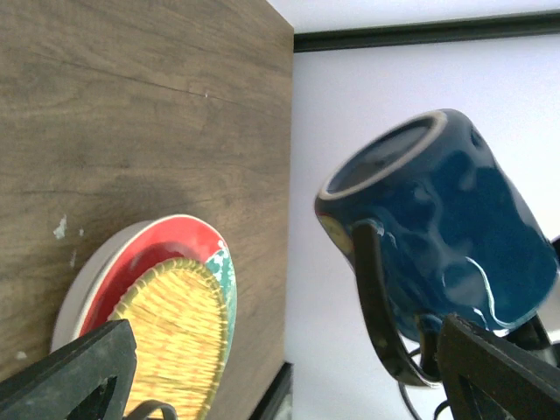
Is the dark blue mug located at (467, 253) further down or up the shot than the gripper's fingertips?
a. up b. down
a
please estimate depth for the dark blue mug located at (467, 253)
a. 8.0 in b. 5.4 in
b
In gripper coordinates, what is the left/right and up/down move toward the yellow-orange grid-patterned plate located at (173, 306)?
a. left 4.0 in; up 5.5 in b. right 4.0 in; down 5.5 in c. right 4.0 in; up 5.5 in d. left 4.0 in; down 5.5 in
d
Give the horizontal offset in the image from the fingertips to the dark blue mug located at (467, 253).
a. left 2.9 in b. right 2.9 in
b
